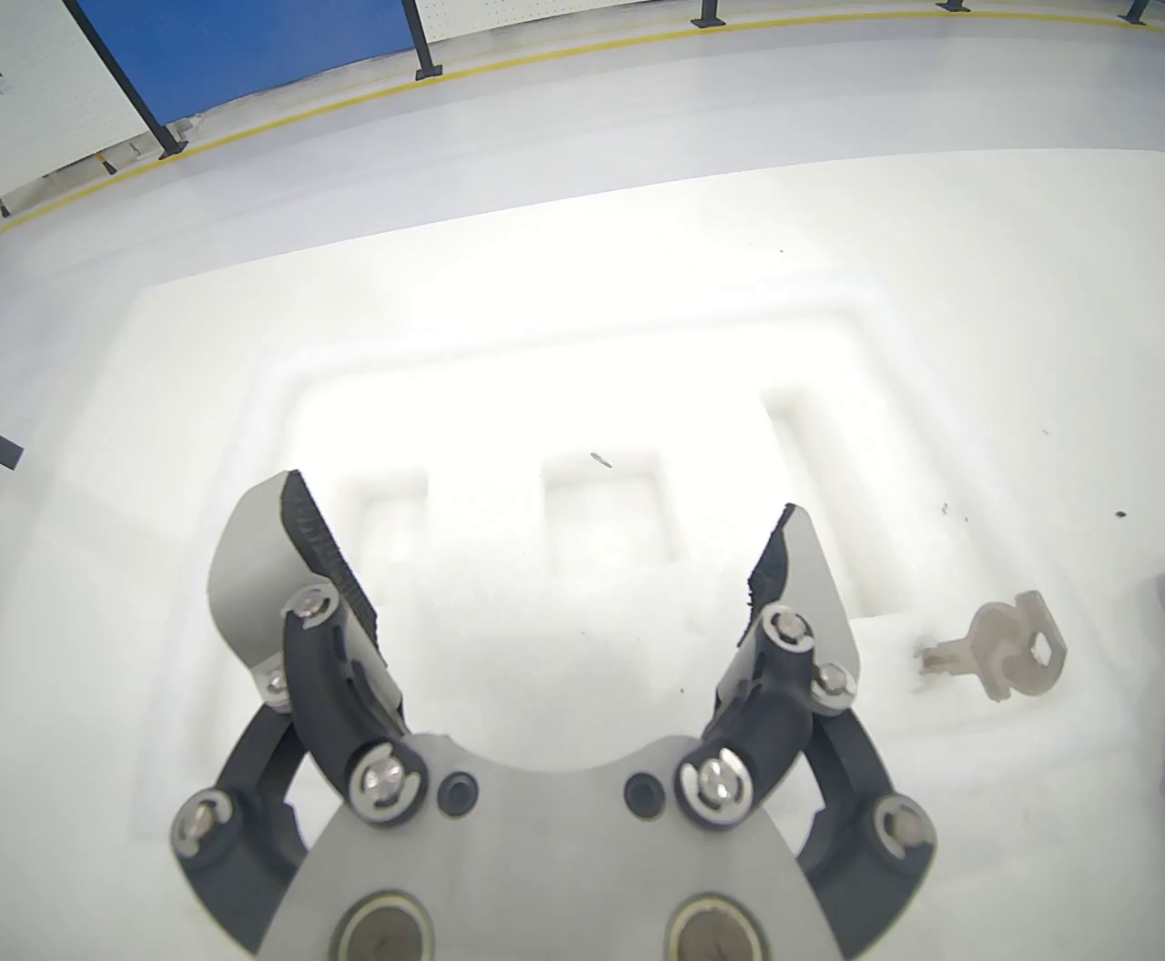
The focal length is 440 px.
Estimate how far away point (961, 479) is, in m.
0.187
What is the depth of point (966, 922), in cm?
11.8
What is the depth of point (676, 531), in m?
0.160
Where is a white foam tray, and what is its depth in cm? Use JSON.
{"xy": [364, 419], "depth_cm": 19.6}
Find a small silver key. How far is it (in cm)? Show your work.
Position in the image: (1000, 652)
Edges: (978, 609), (1006, 700)
Apparent size = sqrt((1006 - 978)^2 + (700 - 609)^2) = 95 px
Actual size ≈ 2.6 cm
Distance = focal length * actual size / apparent size = 440 * 2.6 / 95 = 12.0 cm
